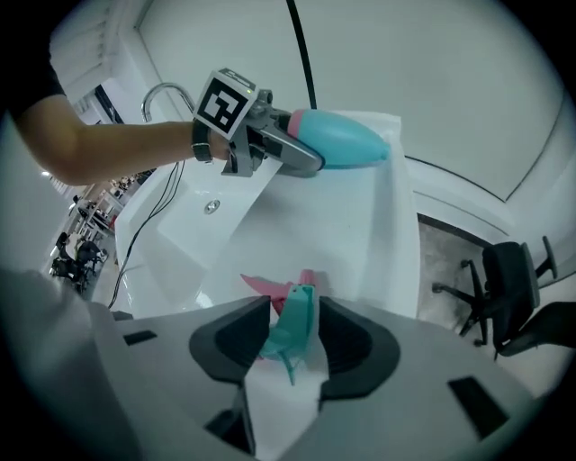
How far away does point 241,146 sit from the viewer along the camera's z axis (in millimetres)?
169

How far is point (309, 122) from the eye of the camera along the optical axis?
153 mm

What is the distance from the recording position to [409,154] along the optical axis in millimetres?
675

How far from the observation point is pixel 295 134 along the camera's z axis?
15.9cm
